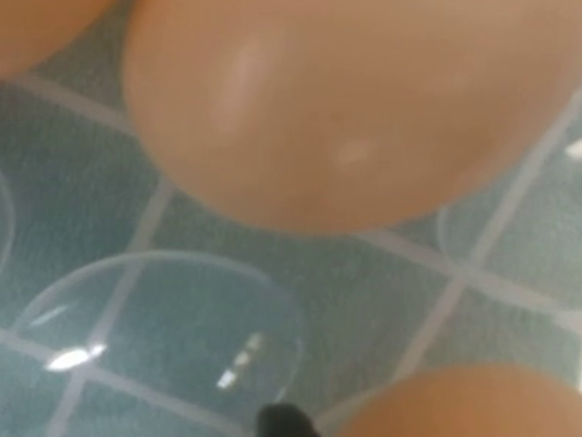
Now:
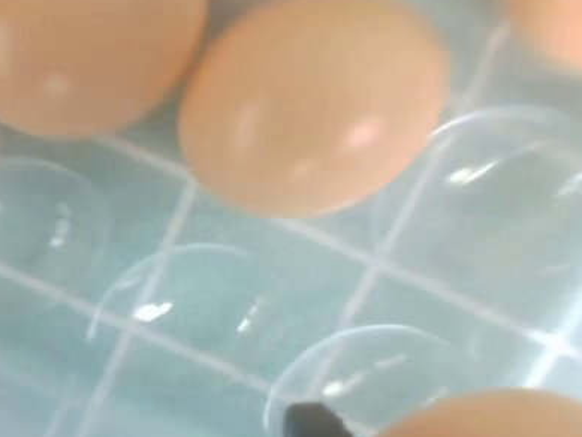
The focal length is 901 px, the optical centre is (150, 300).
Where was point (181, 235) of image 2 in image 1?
[160, 232]
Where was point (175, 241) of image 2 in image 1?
[150, 241]
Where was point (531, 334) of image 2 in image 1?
out of view
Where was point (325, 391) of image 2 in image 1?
out of view
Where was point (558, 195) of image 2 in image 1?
out of view
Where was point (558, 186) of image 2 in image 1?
out of view
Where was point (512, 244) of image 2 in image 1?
out of view
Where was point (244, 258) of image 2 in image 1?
[258, 268]
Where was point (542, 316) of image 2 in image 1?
out of view
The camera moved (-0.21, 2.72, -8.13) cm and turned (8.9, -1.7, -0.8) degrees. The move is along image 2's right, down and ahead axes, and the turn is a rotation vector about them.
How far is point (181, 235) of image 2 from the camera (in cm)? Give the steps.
In image 1: (160, 232)
Lens distortion: small
Corrected for the turn = (160, 232) rotated by (-8.9, 1.7, 0.8) degrees = (187, 373)
Parallax in y = 373 - 235 = 138 px
Pixels from centre = 373 - 300 = 73 px
Depth = (focal length × move down - pixels from centre × move ahead) / parallax = (901 × 2.72 - 73 × (-8.13)) / 138 = (2450.72 - (-593.49)) / 138 = 3044.21 / 138 = 22.1 cm
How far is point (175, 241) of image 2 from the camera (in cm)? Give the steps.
In image 1: (150, 241)
Lens distortion: small
Corrected for the turn = (150, 241) rotated by (-8.9, 1.7, 0.8) degrees = (177, 381)
Parallax in y = 381 - 241 = 140 px
Pixels from centre = 381 - 300 = 81 px
Depth = (focal length × move down - pixels from centre × move ahead) / parallax = (901 × 2.72 - 81 × (-8.13)) / 140 = (2450.72 - (-658.53)) / 140 = 3109.25 / 140 = 22.2 cm
